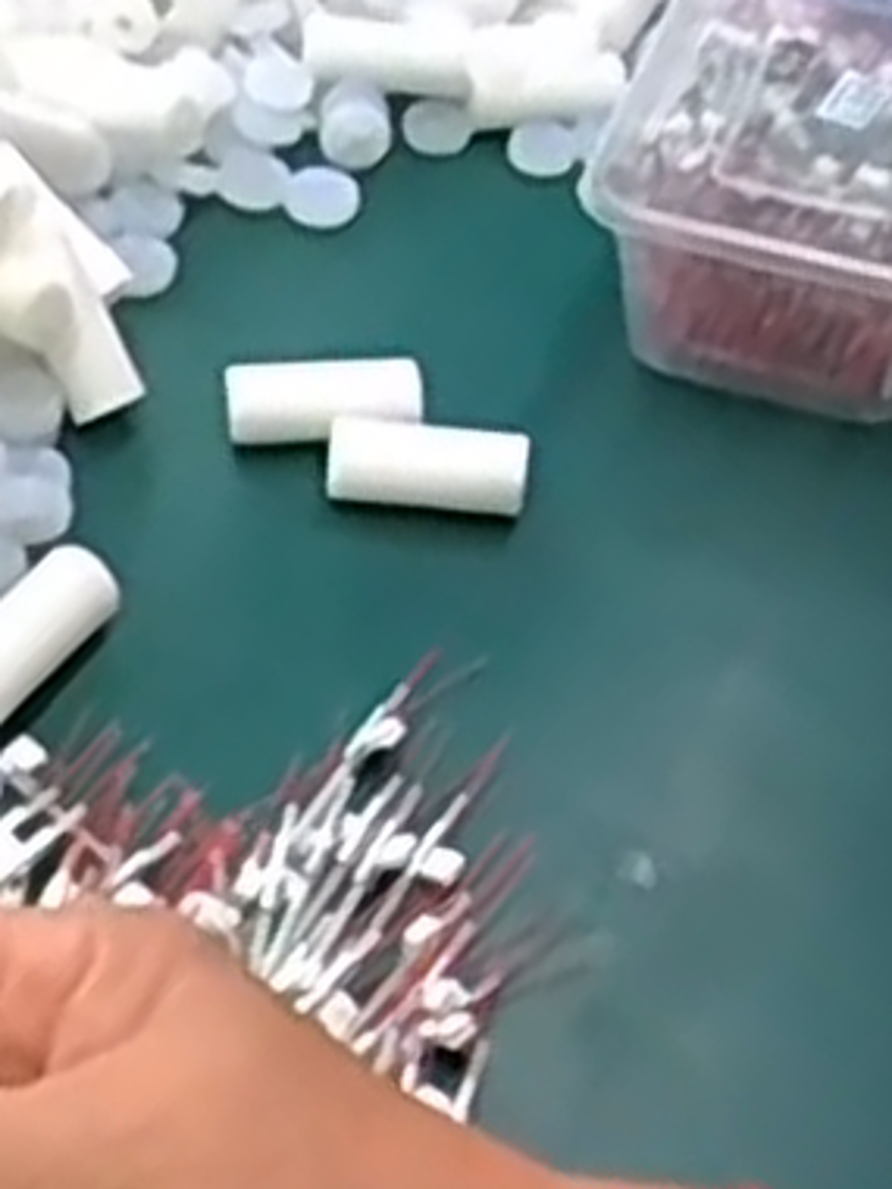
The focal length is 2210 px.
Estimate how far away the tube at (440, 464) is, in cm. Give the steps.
Endpoints: (326, 458), (528, 479)
True size ≈ 5.1 cm
Size in the image = √((528 - 326)² + (479 - 458)²) = 203 px
Distance from the camera = focal length · true size / size in the image = 2210 · 5.1 / 203 = 55.5 cm
